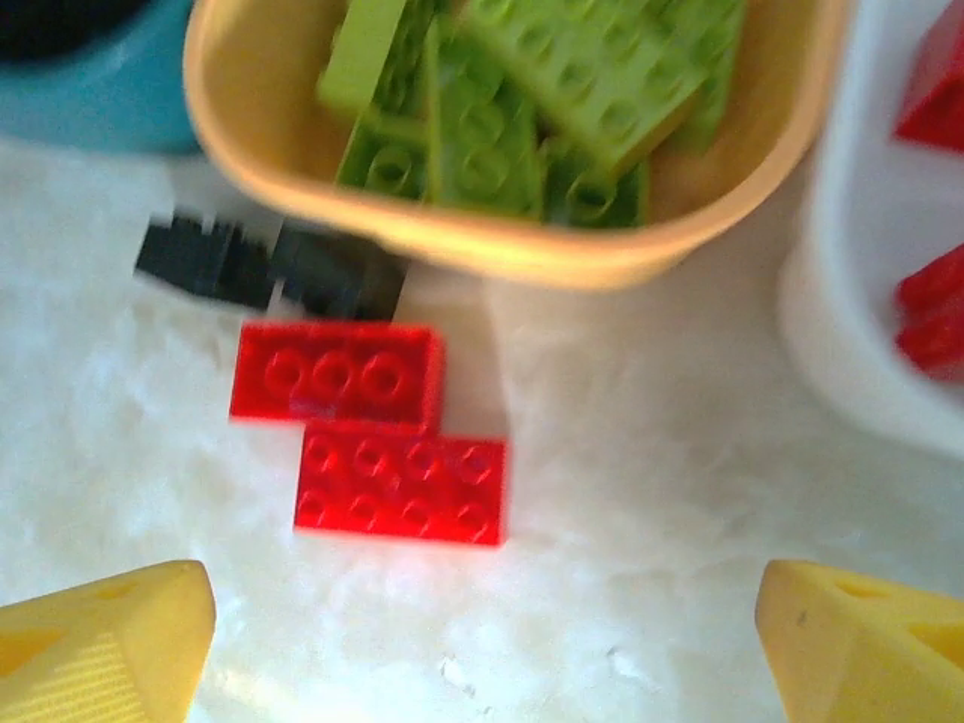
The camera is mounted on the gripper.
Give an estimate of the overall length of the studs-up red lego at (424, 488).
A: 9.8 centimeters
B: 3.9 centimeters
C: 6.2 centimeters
C
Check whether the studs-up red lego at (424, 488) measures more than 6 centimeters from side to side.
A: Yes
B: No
B
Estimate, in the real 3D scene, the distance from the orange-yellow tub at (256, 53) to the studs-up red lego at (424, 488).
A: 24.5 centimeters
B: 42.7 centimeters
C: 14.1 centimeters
C
